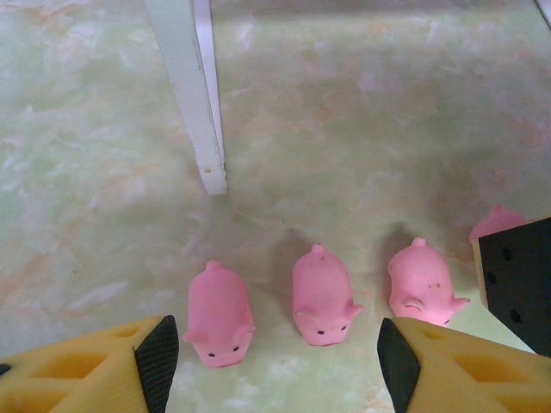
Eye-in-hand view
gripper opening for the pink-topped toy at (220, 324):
3.1 centimetres
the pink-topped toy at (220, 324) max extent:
4.5 centimetres
